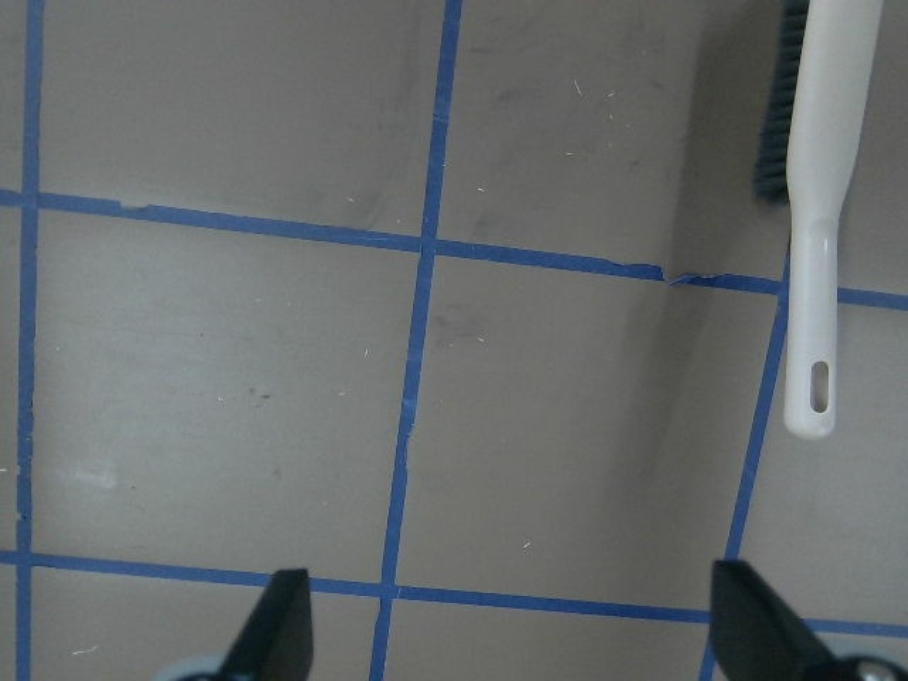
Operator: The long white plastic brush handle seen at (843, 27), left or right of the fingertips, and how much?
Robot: 19.2 centimeters to the right or so.
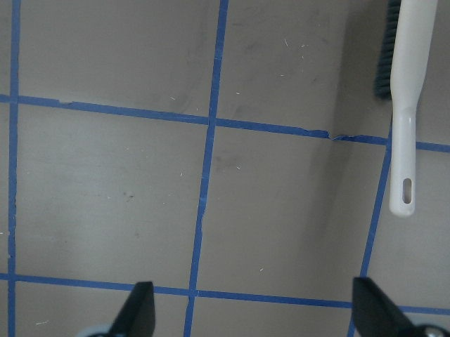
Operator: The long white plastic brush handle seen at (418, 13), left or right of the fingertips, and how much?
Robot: 19.1 centimeters to the right or so.
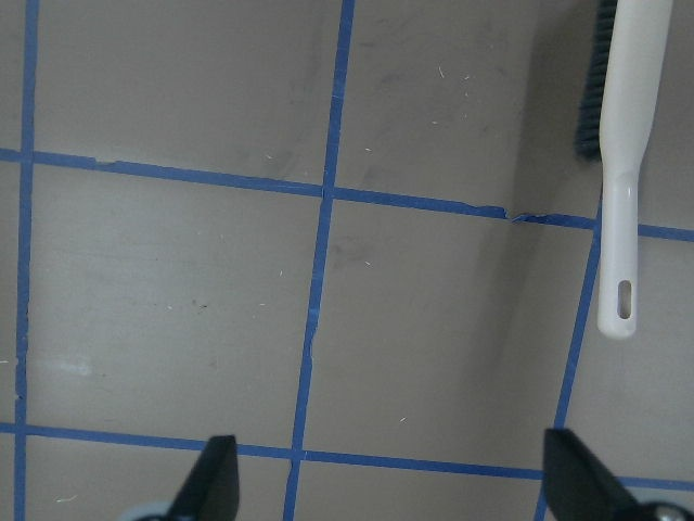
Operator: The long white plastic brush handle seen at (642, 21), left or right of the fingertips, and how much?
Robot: 19.2 centimeters to the right or so.
